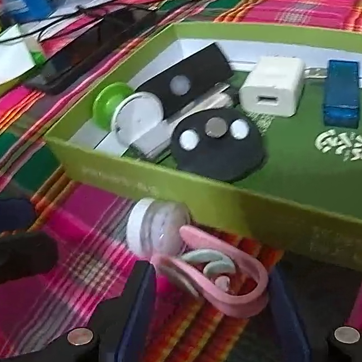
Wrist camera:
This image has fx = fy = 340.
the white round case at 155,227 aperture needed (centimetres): 2.2
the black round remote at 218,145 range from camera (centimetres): 17.0
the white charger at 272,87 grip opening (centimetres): 3.4
